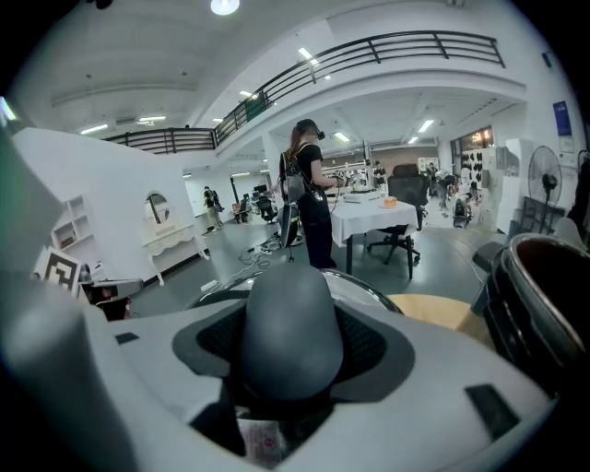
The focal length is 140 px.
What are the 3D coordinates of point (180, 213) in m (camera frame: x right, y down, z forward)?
(-2.203, -0.386, 2.270)

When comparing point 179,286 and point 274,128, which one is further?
point 274,128

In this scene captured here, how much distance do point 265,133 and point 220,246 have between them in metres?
2.852

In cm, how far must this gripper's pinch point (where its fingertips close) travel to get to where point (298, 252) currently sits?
204.7

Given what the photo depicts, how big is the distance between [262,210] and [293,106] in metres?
3.023

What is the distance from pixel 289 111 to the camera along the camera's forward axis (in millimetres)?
2260

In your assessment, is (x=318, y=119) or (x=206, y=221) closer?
(x=318, y=119)

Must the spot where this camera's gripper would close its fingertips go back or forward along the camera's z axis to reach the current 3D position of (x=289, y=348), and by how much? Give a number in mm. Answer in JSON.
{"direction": "back", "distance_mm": 25}

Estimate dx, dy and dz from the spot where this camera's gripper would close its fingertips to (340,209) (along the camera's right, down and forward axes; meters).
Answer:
(0.424, -0.257, 1.058)

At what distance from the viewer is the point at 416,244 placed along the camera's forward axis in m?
1.593

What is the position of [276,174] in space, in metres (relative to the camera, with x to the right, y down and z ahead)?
(-0.393, -1.375, 3.108)

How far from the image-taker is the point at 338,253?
191.0cm

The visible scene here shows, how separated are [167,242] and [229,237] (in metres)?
1.836

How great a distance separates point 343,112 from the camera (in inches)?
102.55

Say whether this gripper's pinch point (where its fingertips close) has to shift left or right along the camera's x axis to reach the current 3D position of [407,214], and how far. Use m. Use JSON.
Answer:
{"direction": "right", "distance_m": 0.855}

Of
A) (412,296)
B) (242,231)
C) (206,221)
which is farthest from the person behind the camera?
(206,221)

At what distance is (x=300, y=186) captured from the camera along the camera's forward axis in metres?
1.067

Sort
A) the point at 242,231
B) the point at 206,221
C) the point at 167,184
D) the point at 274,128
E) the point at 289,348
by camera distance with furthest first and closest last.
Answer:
the point at 206,221, the point at 242,231, the point at 274,128, the point at 167,184, the point at 289,348

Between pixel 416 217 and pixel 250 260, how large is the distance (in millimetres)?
2163

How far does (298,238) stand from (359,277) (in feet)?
4.345

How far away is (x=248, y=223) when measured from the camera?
16.025 ft

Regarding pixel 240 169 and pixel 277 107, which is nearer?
pixel 277 107

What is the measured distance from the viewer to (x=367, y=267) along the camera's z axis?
1442mm

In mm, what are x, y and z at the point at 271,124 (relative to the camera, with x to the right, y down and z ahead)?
(-473, -2409, 2612)

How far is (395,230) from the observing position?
1242 mm

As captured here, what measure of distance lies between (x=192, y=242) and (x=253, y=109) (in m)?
3.610

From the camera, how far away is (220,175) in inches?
213.98
